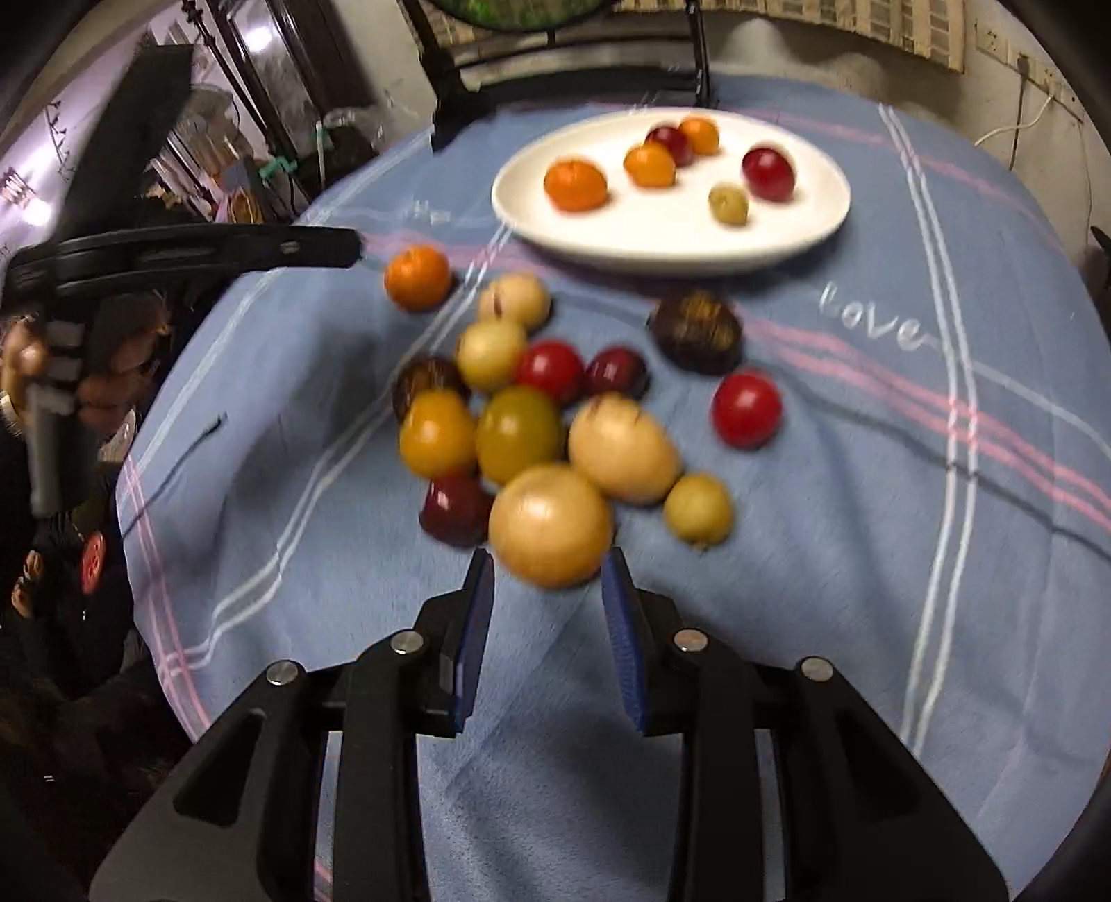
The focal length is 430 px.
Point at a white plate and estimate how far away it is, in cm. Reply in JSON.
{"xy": [625, 233], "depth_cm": 24.6}
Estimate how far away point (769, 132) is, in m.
0.247
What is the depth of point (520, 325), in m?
0.215
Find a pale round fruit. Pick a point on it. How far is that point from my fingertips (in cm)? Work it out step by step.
Where the fingertips would meet: pixel (554, 570), depth ≈ 12.9 cm
Pale round fruit: pixel (550, 526), depth ≈ 14.4 cm
Ahead = object depth − fingertip depth = 14.4 − 12.9 = 1.5 cm
Right of the fingertips ≈ -0.1 cm
Down from the fingertips ≈ -1.1 cm
Total distance = √(ahead² + right² + down²) = √(1.5² + (-0.1)² + (-1.1)²) = 1.9 cm
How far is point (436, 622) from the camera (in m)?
0.087
